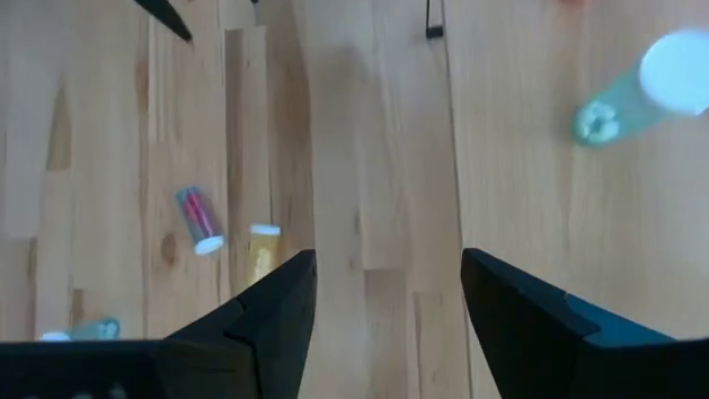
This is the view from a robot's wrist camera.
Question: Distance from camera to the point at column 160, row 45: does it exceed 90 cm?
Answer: no

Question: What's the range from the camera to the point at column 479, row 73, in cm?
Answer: About 18.7 cm from the camera.

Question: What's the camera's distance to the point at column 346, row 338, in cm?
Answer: 33.3 cm.

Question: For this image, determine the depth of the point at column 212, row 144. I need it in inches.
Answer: Roughly 14.6 in.

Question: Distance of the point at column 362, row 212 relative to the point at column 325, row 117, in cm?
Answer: They're about 9.8 cm apart.

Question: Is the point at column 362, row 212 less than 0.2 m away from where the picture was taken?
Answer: no

